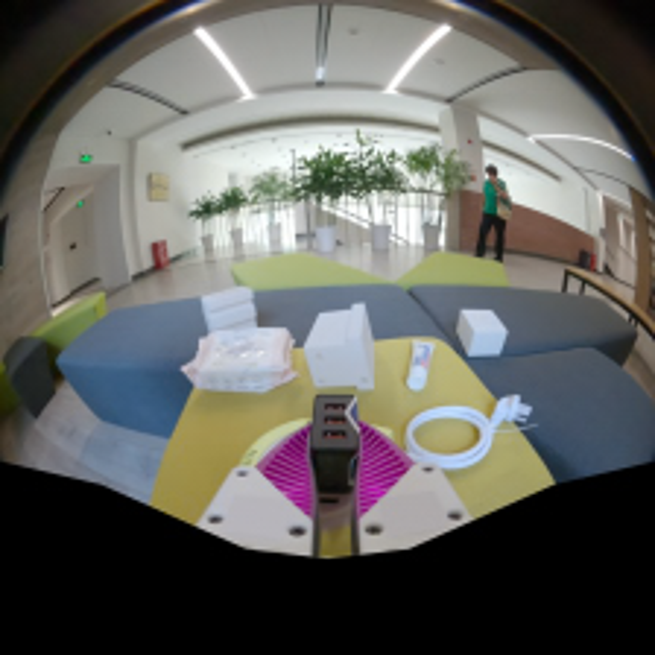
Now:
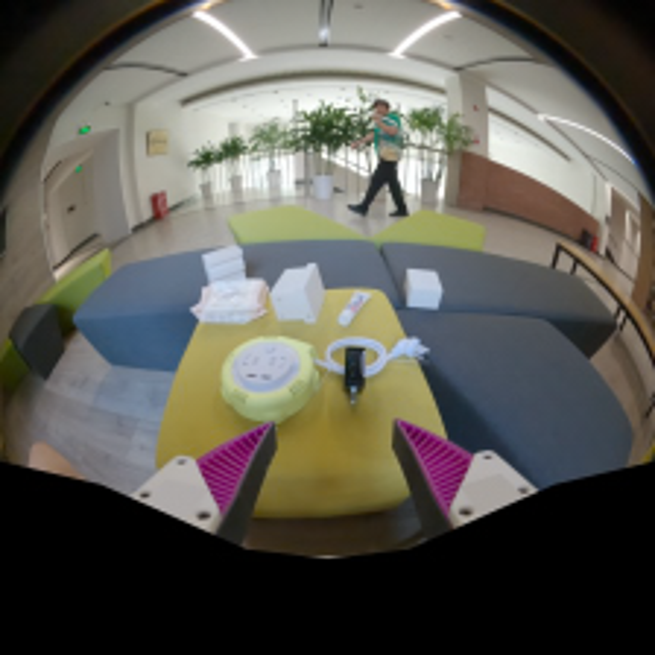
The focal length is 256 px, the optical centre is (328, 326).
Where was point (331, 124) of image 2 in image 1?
[332, 170]
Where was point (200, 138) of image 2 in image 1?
[200, 188]
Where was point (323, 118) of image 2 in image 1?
[323, 164]
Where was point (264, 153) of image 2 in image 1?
[264, 206]
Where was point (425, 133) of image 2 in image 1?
[423, 174]
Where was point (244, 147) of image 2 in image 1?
[244, 199]
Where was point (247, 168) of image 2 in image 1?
[247, 221]
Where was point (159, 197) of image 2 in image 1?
[160, 246]
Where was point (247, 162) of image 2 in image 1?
[247, 215]
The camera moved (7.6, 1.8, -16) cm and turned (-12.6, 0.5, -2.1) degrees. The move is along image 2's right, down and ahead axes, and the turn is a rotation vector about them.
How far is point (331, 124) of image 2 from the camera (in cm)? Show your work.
In image 1: (332, 170)
Lens distortion: too large to triangulate
Depth by eye ≈ 291.3 cm
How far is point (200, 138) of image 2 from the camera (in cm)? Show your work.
In image 1: (200, 188)
Lens distortion: too large to triangulate
Depth by eye ≈ 452.8 cm
